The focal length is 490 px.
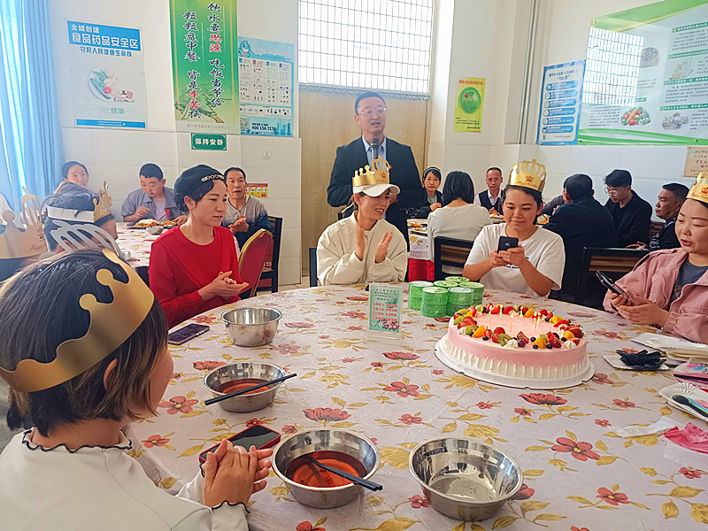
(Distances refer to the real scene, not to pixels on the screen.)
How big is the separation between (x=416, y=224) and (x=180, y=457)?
13.1 ft

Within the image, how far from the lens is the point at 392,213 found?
355 centimetres

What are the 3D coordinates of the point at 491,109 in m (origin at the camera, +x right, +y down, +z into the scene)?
(1.87, -2.12, 6.60)

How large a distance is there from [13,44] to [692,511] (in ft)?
17.2

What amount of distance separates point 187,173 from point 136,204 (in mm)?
2691

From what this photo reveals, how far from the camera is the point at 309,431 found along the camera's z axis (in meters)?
1.01

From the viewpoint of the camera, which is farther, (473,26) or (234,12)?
(473,26)

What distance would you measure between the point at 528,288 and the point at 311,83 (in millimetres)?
4358

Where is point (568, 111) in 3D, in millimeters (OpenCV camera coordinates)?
(2644, -1903, 5984)

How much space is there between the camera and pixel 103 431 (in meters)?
0.83

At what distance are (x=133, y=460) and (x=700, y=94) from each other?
18.7 feet

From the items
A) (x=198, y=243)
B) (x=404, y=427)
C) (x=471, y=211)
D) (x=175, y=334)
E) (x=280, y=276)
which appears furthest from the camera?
(x=280, y=276)

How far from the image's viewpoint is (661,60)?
4961 mm

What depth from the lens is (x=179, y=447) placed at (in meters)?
1.04

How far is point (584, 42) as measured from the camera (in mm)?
5773

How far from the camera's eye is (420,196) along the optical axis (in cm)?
386

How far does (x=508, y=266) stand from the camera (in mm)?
2566

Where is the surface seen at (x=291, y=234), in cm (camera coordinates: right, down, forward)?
(-72, -35, 562)

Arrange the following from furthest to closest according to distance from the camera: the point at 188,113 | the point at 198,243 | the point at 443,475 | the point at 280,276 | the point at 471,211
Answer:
1. the point at 280,276
2. the point at 188,113
3. the point at 471,211
4. the point at 198,243
5. the point at 443,475

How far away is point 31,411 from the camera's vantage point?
778 millimetres

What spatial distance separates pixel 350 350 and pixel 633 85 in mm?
5223

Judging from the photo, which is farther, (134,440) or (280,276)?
(280,276)

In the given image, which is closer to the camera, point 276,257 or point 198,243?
point 198,243
